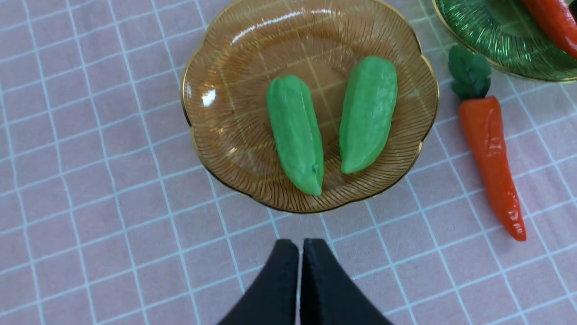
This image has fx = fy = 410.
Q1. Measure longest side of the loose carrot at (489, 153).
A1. ~180 mm

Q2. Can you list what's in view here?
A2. Two bowls, green and red toy-like vegetables, checked surface, dark gripper.

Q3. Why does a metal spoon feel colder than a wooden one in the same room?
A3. Metal conducts heat away from your hand faster than wood does, so it feels colder.

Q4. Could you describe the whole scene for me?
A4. A scalloped amber glass bowl holding two green cucumber-like vegetables sits on a pale surface with a white grid pattern. To its right lies a red carrot-like item with a dark green top, and a green dish is partly visible in the upper right corner. A dark gripper reaches in from the bottom edge.

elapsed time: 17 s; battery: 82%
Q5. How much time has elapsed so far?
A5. 17 seconds have elapsed.

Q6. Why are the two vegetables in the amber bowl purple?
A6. They aren't purple; they're green.

